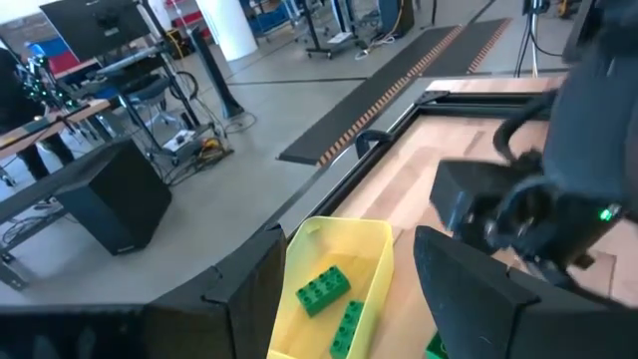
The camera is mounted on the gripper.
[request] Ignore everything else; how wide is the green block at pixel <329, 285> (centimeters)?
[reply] 3.4 centimeters wide.
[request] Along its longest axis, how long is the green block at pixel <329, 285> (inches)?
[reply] Estimated 2.5 inches.
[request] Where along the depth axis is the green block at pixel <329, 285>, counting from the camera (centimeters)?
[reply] 40.0 centimeters, roughly.
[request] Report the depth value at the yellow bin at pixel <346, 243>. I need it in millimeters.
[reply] About 446 millimeters.
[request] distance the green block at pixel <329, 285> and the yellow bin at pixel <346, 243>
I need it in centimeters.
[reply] 6.8 centimeters
